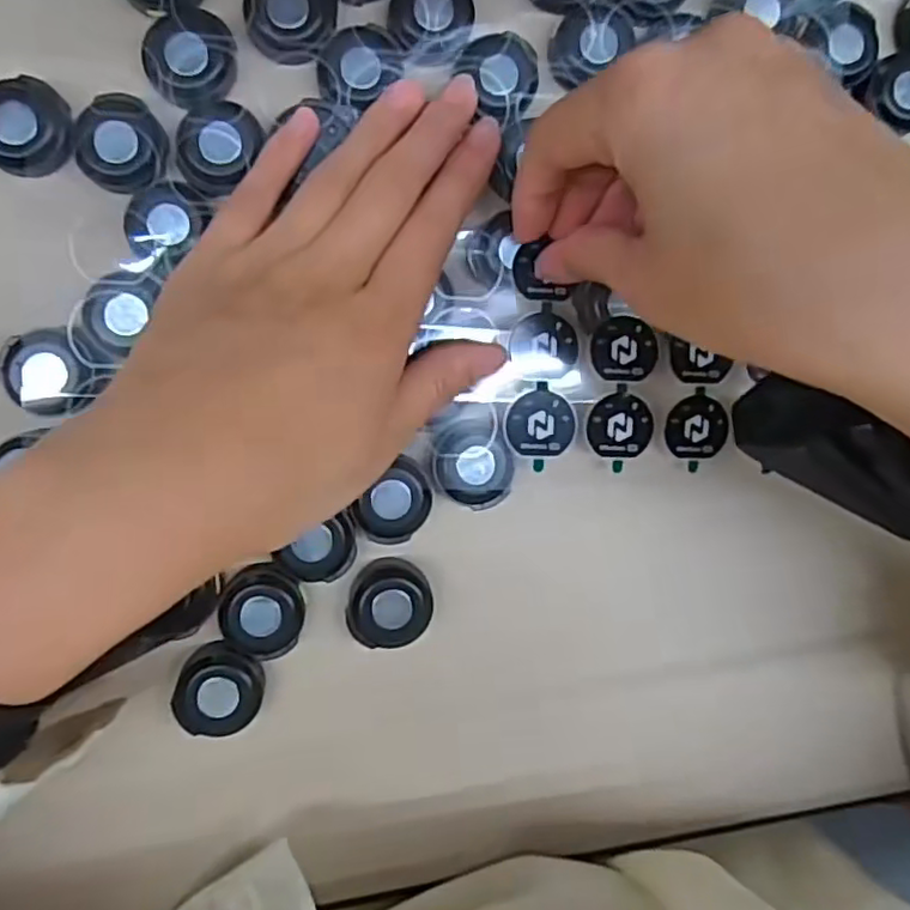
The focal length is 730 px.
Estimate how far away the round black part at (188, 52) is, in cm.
24.3
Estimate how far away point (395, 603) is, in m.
0.251
